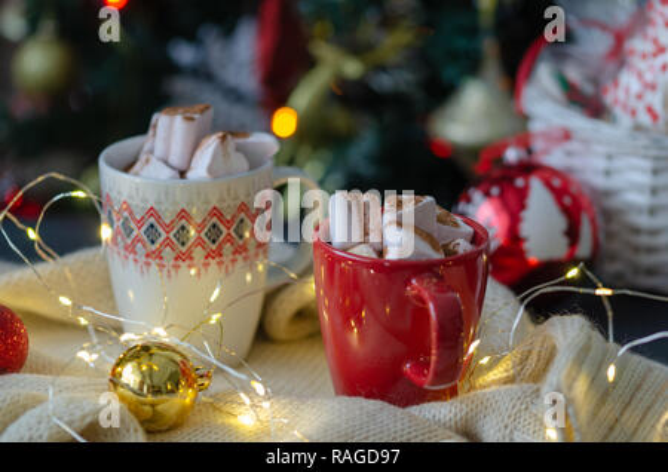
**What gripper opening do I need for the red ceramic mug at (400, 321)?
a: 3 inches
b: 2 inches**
a: 3 inches

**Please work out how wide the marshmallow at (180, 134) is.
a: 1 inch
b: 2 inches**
a: 1 inch

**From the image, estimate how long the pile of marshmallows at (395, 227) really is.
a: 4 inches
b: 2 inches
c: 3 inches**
c: 3 inches

